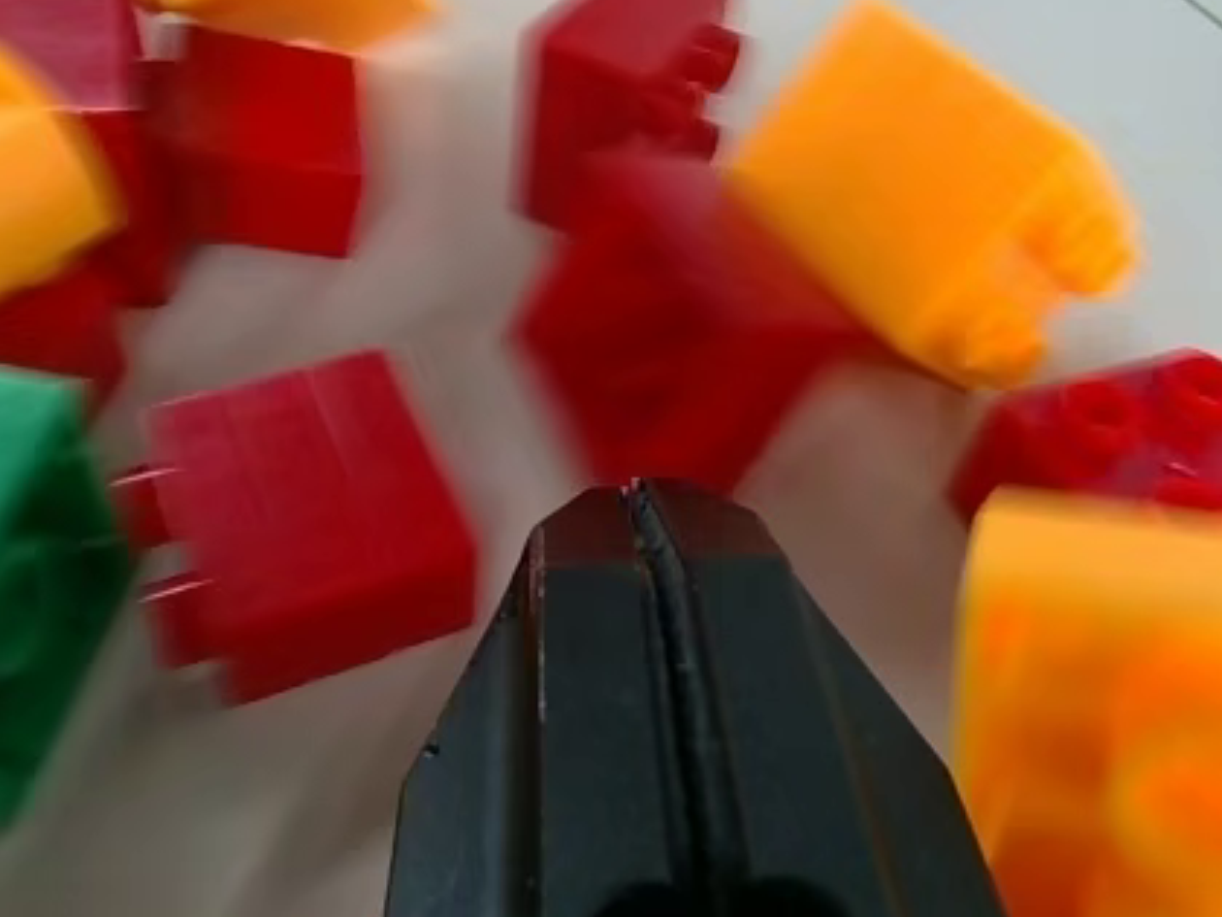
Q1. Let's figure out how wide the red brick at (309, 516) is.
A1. Approximately 0.027 m.

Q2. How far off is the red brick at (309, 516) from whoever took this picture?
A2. Estimated at 0.115 m.

